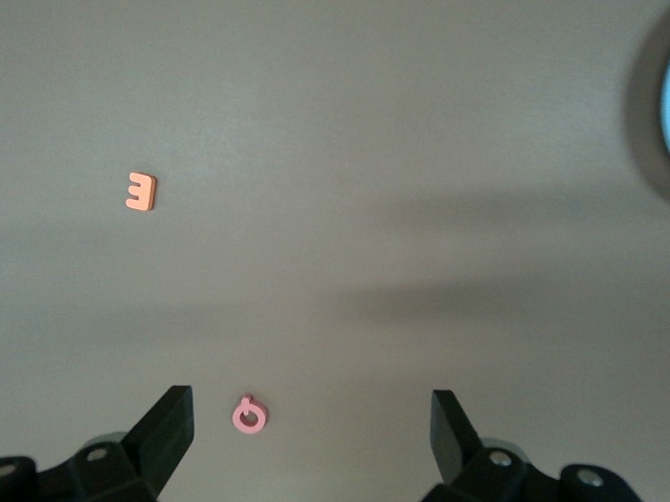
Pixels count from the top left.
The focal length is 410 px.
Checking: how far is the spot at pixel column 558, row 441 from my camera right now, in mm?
Roughly 396 mm
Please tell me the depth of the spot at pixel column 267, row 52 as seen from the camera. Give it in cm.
Roughly 33.6 cm
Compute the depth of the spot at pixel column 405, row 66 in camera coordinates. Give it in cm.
Roughly 33.4 cm
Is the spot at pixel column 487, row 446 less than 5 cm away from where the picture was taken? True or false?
False
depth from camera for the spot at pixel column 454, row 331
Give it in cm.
Roughly 37.8 cm
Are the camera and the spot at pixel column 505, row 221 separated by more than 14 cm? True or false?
True
